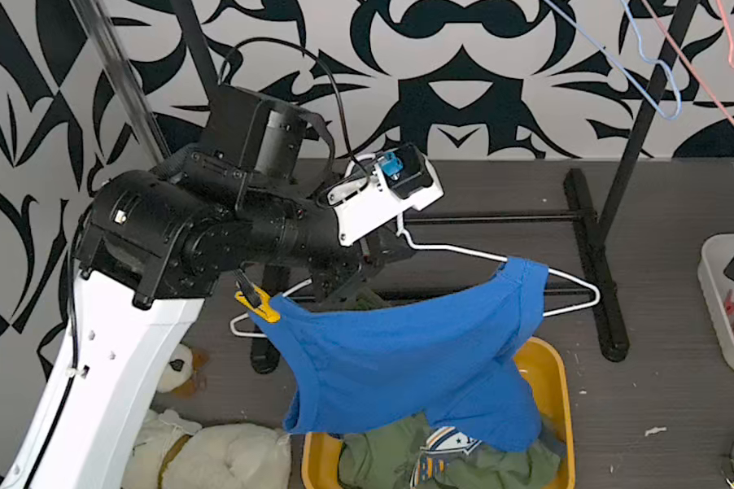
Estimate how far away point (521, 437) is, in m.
0.776
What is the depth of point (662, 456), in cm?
87.5
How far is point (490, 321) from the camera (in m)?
0.623
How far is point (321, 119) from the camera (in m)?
0.456
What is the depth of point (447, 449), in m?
0.782
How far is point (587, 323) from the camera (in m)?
1.018
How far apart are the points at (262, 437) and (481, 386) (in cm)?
29.0
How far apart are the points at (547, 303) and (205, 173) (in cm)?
35.3
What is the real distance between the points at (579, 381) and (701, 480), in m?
0.208
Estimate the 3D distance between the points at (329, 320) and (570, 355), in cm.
48.1
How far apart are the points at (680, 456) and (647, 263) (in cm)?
31.9
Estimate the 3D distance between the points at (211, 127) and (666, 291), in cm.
83.6
